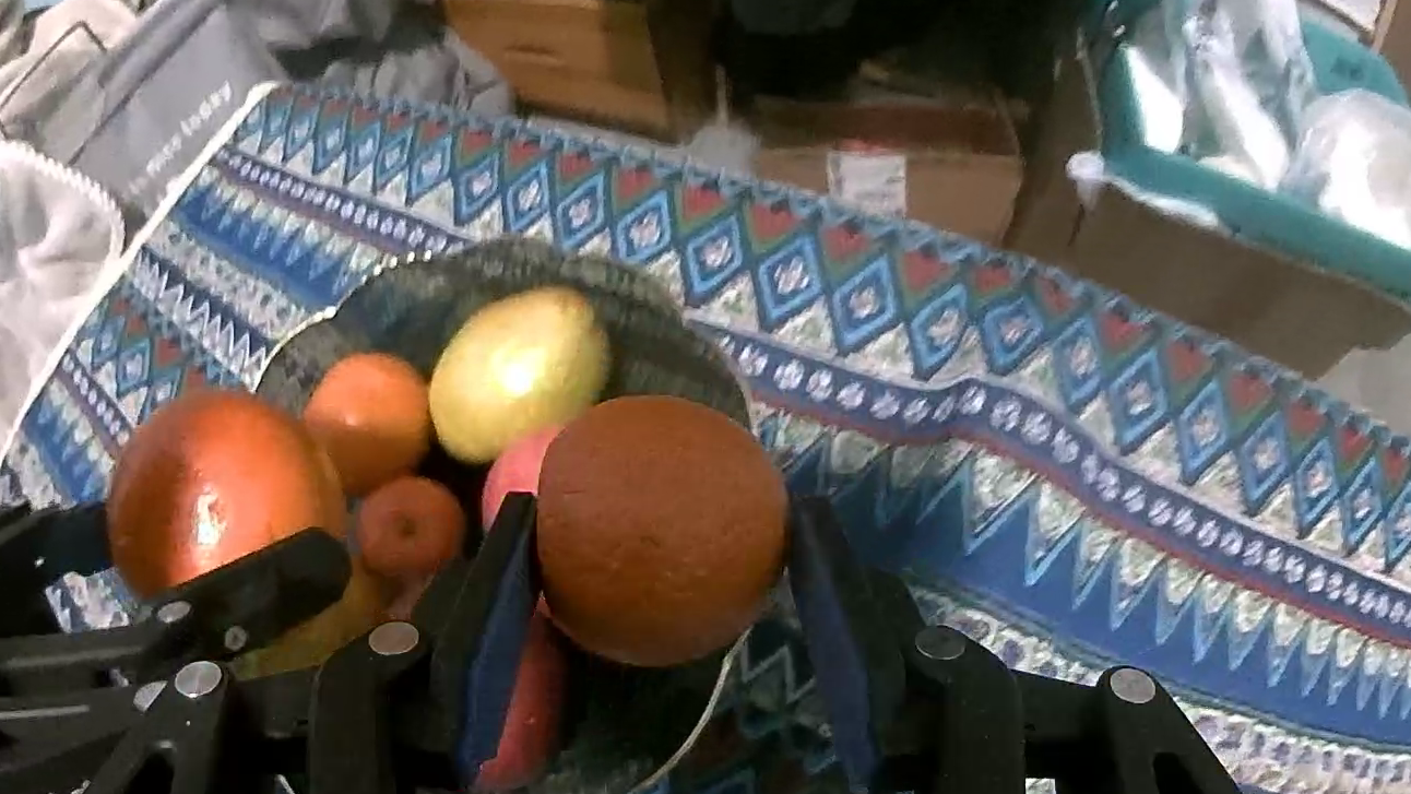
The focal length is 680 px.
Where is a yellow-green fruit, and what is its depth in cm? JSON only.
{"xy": [525, 365], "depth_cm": 23.3}
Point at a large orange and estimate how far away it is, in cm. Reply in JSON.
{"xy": [659, 504], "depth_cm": 9.8}
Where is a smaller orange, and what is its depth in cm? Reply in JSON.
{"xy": [367, 410], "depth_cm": 24.5}
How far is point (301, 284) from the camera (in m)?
0.351
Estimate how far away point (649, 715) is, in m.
0.185
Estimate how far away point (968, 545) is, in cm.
19.6
